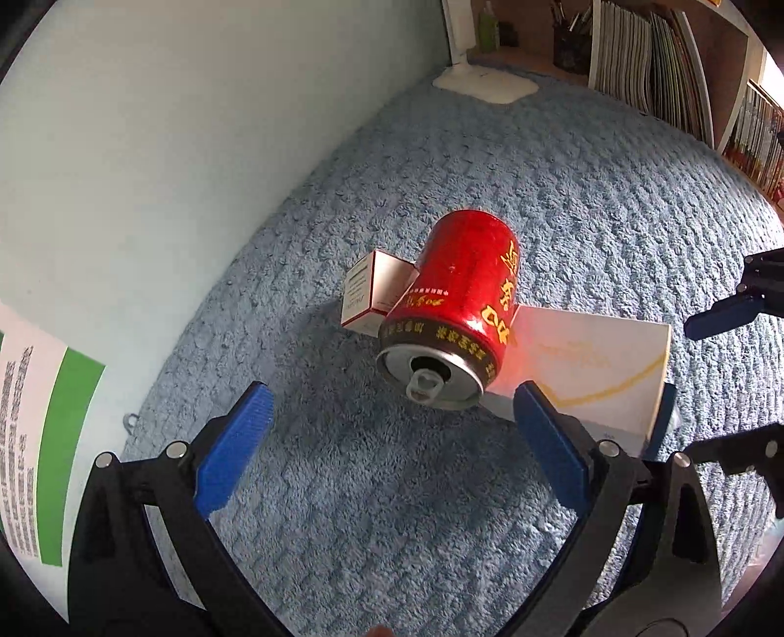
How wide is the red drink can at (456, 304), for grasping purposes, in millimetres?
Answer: 55 mm
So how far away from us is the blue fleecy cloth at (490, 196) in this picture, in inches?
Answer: 11 in
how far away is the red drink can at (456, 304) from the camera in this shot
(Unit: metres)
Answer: 0.13 m
